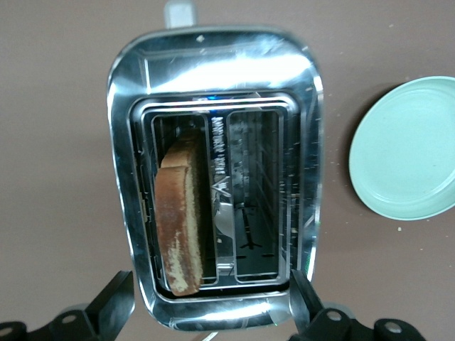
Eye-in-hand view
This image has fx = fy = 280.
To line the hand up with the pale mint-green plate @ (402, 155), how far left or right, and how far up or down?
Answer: 25.6 cm right; 6.7 cm up
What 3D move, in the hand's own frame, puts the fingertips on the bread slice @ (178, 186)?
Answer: 2.2 cm left; 5.3 cm up; 1.2 cm forward
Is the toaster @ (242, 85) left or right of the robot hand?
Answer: right
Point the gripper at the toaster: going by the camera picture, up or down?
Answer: up
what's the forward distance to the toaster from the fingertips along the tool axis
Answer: 2.9 cm
